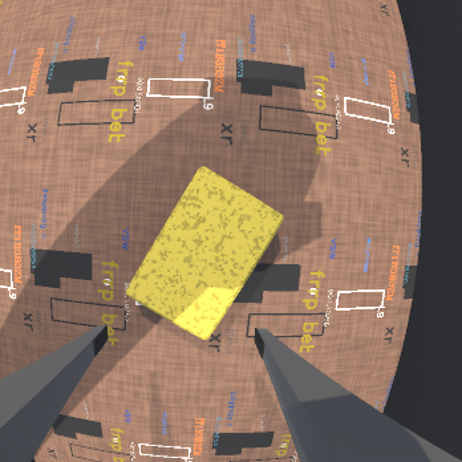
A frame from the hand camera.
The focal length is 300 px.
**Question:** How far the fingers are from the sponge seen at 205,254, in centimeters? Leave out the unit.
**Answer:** 6

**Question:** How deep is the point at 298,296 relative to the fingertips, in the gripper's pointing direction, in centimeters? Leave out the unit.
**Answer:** 8

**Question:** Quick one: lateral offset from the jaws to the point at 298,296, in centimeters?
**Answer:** right: 9

